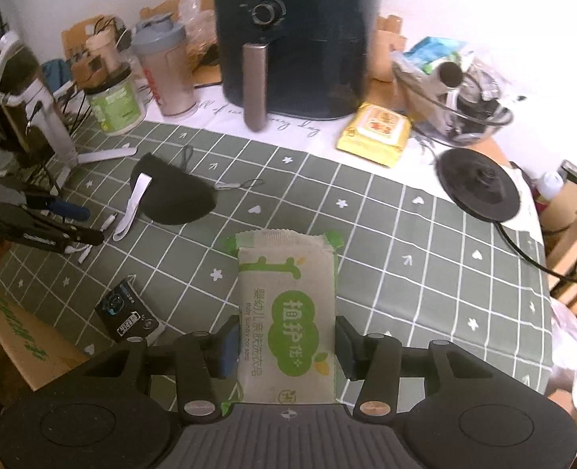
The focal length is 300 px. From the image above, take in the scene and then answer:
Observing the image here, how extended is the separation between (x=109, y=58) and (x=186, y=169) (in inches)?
10.78

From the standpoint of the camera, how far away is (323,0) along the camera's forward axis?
0.985 ft

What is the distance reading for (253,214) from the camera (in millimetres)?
369

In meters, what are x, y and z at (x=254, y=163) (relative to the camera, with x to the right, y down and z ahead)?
(-0.048, -0.102, 0.421)

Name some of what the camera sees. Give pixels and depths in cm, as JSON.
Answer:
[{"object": "gridded green cloth", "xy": [431, 253], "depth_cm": 33.4}]

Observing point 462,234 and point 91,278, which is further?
point 462,234

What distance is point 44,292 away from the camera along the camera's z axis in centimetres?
30.7

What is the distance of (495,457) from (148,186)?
1.270ft

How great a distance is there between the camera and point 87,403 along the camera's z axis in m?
0.048

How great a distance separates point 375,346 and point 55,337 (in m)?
0.312

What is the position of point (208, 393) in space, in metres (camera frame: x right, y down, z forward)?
(-0.019, 0.037, 0.061)

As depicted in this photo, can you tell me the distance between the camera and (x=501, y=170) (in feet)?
1.326

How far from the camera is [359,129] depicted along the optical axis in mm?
407

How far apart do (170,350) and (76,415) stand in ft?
0.145

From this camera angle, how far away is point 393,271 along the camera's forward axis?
321mm

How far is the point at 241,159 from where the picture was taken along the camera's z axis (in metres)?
0.428

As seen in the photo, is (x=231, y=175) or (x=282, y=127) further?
(x=282, y=127)

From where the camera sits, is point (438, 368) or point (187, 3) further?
point (187, 3)
